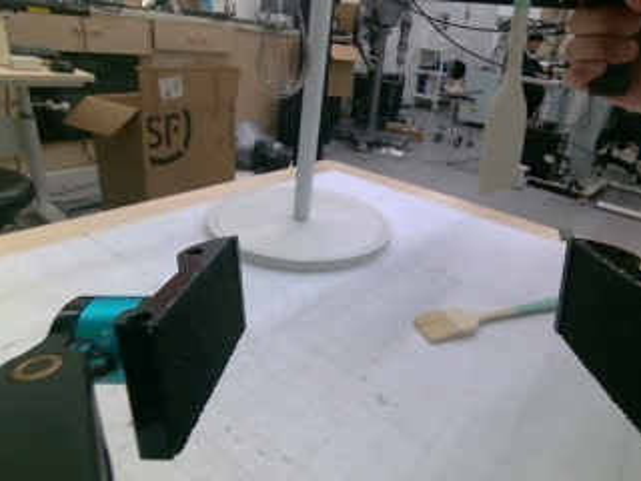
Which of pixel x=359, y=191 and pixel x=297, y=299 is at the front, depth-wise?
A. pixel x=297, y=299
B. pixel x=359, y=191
A

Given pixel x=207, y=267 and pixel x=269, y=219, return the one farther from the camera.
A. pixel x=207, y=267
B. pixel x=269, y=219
B

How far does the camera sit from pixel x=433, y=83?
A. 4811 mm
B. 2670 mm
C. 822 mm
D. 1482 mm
A

